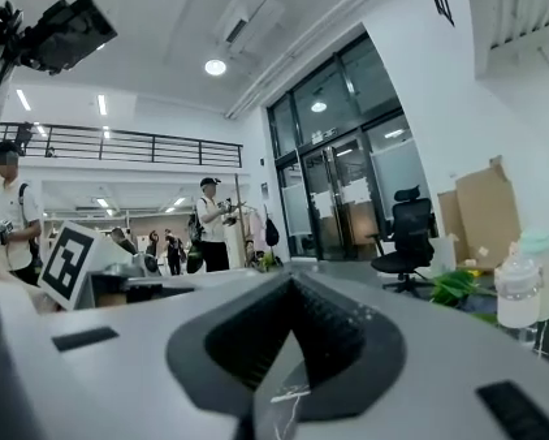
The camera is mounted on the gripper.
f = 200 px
Query: Give me the range from the camera to the point at (444, 120).
[A] 195 centimetres
[B] 58 centimetres
[C] 106 centimetres
Result: A
Query: Tell me the distance from the viewpoint to the point at (440, 27).
[A] 671 centimetres
[B] 145 centimetres
[C] 68 centimetres
[D] 312 centimetres
Result: B
Query: How far away from the viewer does the point at (187, 177) sit?
[A] 272 centimetres
[B] 487 centimetres
Result: B
Query: Could you estimate how far the point at (324, 156) is from the camera?
[A] 403 centimetres
[B] 619 centimetres
[C] 949 centimetres
Result: A
Query: Say the depth of the point at (246, 155).
[A] 579 centimetres
[B] 402 centimetres
Result: A
Query: Judge whether the point at (181, 48) lies more than 200 centimetres away from the camera.
[A] Yes
[B] No
Result: A
Query: If you stretched a string from the point at (279, 93) straight to the point at (187, 177), how long would it be?
[A] 335 centimetres
[B] 683 centimetres
Result: A
